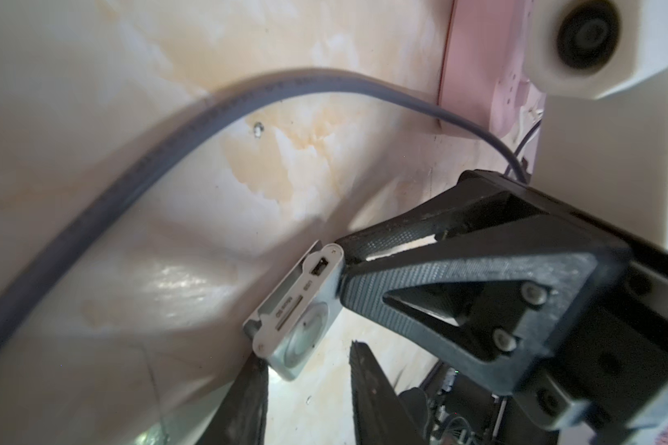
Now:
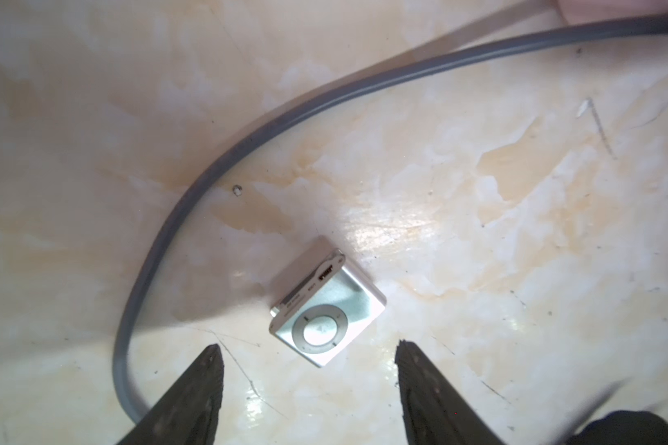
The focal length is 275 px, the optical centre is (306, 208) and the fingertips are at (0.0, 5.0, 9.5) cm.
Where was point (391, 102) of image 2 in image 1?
[376, 113]
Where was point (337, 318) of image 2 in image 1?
[322, 316]
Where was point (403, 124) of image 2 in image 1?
[377, 136]
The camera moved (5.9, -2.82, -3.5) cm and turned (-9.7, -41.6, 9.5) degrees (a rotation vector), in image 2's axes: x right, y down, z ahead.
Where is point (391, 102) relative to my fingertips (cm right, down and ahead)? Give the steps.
In image 1: (376, 113)
Lens distortion: small
With the camera's turn undone = (376, 113) rotated by (9.7, 41.6, -9.5) degrees = (699, -87)
Parallax in x = 699 - 391 = 308 px
Pixels from centre = 699 - 306 = 393 px
Depth = (focal length * move right - pixels from centre * move ahead) / parallax = (275 * 5.9 - 393 * (-3.5)) / 308 = (1622.5 - (-1375.5)) / 308 = 2998 / 308 = 9.7 cm
Right of the camera: about 3.0 cm
Down from the camera: about -3.5 cm
Offset = (right, down, depth) - fingertips = (3.0, -3.5, 9.7) - (0.0, 5.0, 9.5) = (3.0, -8.5, 0.2) cm
Between the fingers? no
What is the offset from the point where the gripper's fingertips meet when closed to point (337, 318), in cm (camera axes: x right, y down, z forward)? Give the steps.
In image 1: (322, 316)
Lens distortion: small
With the camera's turn undone = (322, 316) rotated by (9.7, 41.6, -9.5) degrees = (594, 270)
Parallax in x = 594 - 337 = 257 px
Pixels from centre = 594 - 306 = 288 px
Depth = (focal length * move right - pixels from centre * move ahead) / parallax = (275 * 5.9 - 288 * (-3.5)) / 257 = (1622.5 - (-1008)) / 257 = 2630.5 / 257 = 10.2 cm
Right of the camera: about 1.1 cm
Down from the camera: about 3.9 cm
Offset = (right, down, depth) - fingertips = (1.1, 3.9, 10.2) - (0.0, 5.0, 9.5) = (1.1, -1.1, 0.7) cm
Between the fingers? maybe
